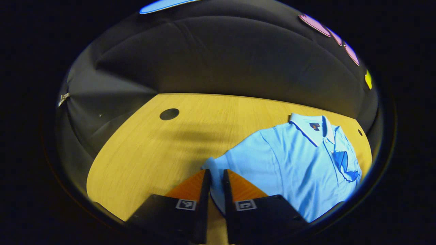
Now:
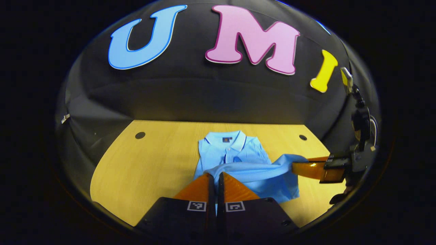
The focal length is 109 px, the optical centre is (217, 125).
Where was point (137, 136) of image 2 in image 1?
[159, 117]
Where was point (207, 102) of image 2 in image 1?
[295, 68]
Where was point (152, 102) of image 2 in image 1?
[201, 55]
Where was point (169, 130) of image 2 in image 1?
[227, 107]
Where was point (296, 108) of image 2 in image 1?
[355, 99]
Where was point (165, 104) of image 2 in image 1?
[227, 60]
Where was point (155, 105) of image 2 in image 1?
[205, 62]
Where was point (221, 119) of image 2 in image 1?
[301, 98]
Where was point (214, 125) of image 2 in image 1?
[291, 106]
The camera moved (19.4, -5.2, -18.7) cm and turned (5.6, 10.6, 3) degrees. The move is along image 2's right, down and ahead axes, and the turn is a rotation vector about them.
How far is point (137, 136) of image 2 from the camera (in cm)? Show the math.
Same point in image 1: (159, 117)
Lens distortion: too large to triangulate
Depth ≈ 40.3 cm
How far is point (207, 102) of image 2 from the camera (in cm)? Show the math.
Same point in image 1: (295, 68)
Lens distortion: too large to triangulate
Depth ≈ 42.4 cm
